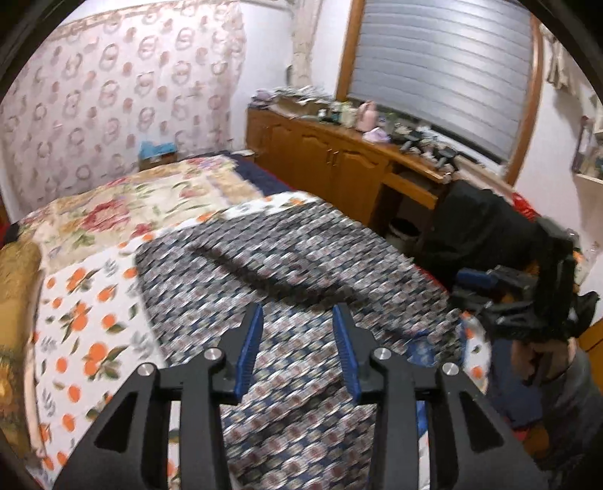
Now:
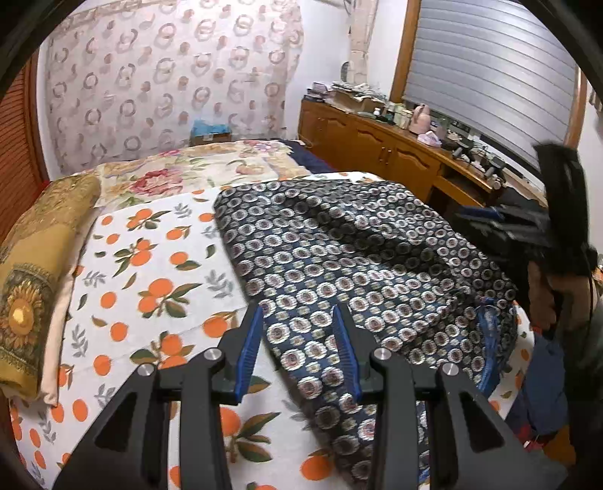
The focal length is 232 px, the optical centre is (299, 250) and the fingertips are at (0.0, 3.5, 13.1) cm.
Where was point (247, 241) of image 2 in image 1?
[158, 304]
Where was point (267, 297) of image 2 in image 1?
[177, 359]
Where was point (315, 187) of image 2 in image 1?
[226, 229]
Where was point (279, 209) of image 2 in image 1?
[189, 260]
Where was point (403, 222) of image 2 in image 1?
[326, 250]
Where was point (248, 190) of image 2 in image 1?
[159, 245]
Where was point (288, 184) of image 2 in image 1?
[200, 230]
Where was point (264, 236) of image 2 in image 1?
[172, 296]
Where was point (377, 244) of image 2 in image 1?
[286, 289]
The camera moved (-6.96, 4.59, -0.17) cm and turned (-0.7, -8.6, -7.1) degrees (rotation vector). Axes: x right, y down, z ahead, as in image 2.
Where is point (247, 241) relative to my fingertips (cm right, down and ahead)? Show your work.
Match in image 1: (158, 304)
Lens distortion: too large to triangulate
Estimated depth ≈ 23.8 cm
Right of the camera = (x - centre x) · depth / focal length = (247 - 299) · 23.8 / 232 = -5.3 cm
Down from the camera = (y - centre y) · depth / focal length = (241 - 250) · 23.8 / 232 = -0.9 cm
From the fingertips = (right, down, depth) - fingertips = (-5.3, -0.9, 23.8) - (0.0, 3.5, 13.1) = (-5.3, -4.4, 10.7) cm
Would closing now pinch that exact spot? no
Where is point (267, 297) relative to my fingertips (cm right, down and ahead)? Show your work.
Match in image 1: (177, 359)
Lens distortion: too large to triangulate
Estimated depth ≈ 19.8 cm
Right of the camera = (x - centre x) · depth / focal length = (267 - 299) · 19.8 / 232 = -2.7 cm
Down from the camera = (y - centre y) · depth / focal length = (297 - 250) · 19.8 / 232 = 4.0 cm
From the fingertips = (right, down, depth) - fingertips = (-2.7, 4.0, 19.8) - (0.0, 3.5, 13.1) = (-2.7, 0.5, 6.7) cm
Would closing now pinch that exact spot? no
